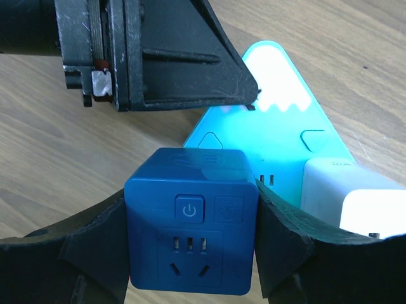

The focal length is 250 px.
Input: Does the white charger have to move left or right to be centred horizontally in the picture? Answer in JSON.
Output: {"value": "left"}
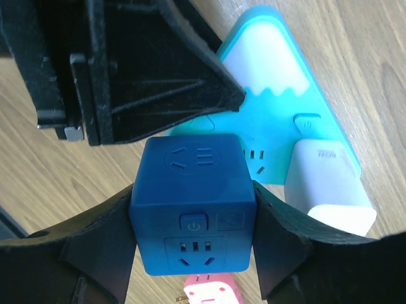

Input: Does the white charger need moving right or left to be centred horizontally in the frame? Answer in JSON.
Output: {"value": "left"}
